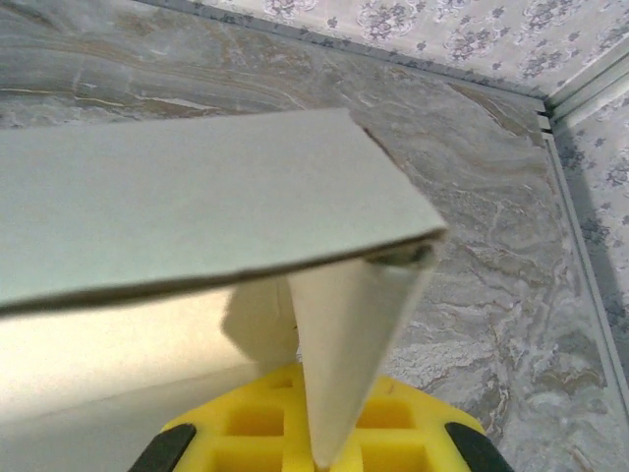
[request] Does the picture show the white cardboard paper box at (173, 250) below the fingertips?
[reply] No.
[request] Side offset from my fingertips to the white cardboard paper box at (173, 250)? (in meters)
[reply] Best guess: 0.016m left.
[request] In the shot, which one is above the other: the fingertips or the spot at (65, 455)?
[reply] In the shot, the fingertips are above the spot at (65, 455).
